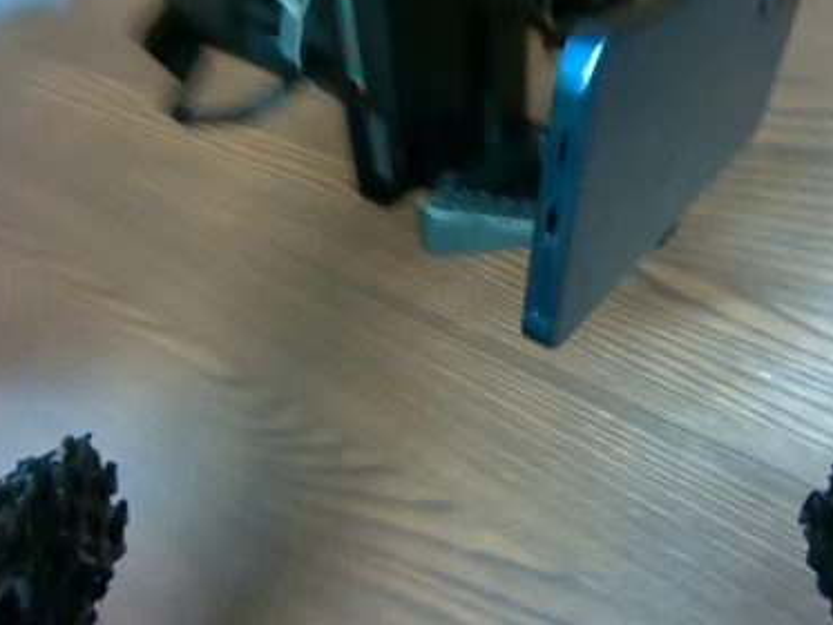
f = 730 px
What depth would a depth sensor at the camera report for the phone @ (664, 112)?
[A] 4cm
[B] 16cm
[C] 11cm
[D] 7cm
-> B
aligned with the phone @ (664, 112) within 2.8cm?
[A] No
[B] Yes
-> A
